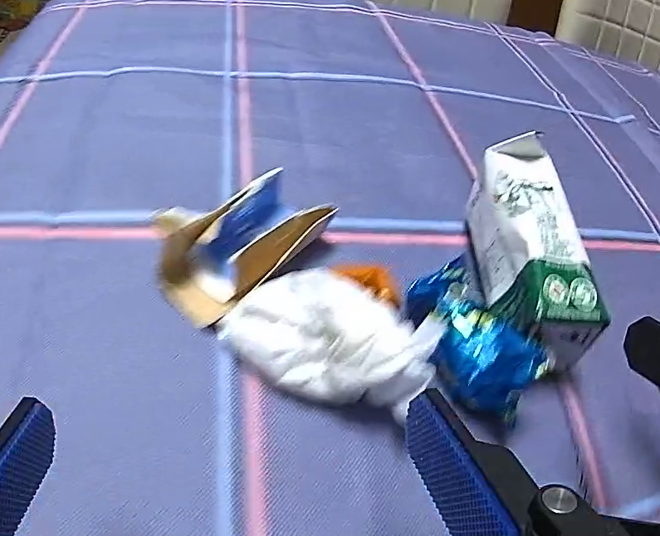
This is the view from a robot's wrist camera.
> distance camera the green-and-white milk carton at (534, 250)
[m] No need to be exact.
0.21 metres, roughly.
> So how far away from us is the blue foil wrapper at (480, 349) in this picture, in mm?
About 193 millimetres from the camera.
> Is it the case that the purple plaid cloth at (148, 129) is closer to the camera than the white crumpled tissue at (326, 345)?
No.
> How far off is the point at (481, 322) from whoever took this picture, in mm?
I'd estimate 200 millimetres.
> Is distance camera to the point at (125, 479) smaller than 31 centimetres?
Yes.
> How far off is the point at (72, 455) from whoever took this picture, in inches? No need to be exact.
It's 6 inches away.
